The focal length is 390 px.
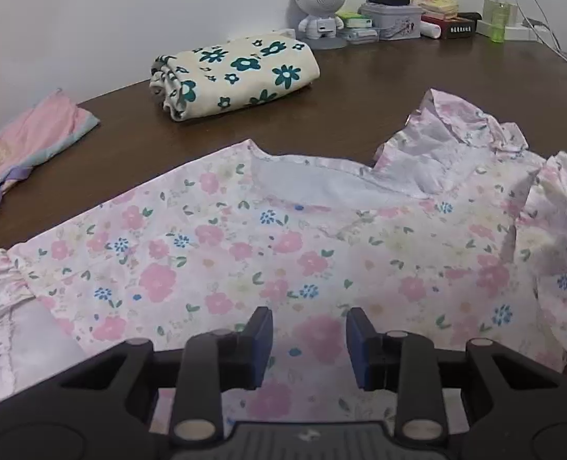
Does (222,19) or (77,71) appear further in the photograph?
(222,19)

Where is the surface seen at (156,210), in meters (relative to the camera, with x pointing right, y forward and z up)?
(-0.085, 0.248, 0.013)

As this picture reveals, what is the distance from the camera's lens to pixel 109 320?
19.3 centimetres

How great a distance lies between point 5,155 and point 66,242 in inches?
8.44

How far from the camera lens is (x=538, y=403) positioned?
0.057 m

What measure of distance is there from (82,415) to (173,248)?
17.7cm

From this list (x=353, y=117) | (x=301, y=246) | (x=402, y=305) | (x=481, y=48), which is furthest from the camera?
(x=481, y=48)

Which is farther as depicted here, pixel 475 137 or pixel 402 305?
pixel 475 137

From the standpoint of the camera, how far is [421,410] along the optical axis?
0.209 ft

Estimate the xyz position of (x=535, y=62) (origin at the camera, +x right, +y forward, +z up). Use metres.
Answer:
(0.460, 0.553, 0.312)

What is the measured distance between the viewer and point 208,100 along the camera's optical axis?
1.177ft

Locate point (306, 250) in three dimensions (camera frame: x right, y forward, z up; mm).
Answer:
(13, 226, -12)

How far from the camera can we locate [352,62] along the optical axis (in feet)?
1.685

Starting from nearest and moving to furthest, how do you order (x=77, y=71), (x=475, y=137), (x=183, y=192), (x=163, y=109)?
(x=183, y=192) < (x=475, y=137) < (x=163, y=109) < (x=77, y=71)

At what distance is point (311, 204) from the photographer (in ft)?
0.829

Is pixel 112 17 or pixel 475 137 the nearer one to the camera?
pixel 475 137

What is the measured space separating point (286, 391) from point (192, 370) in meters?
0.083

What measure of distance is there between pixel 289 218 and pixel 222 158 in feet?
0.244

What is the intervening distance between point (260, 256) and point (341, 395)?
0.098 meters

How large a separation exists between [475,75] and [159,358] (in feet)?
1.815

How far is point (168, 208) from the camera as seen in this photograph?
249 mm

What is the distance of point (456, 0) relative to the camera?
72.4cm

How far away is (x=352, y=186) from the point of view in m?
0.256
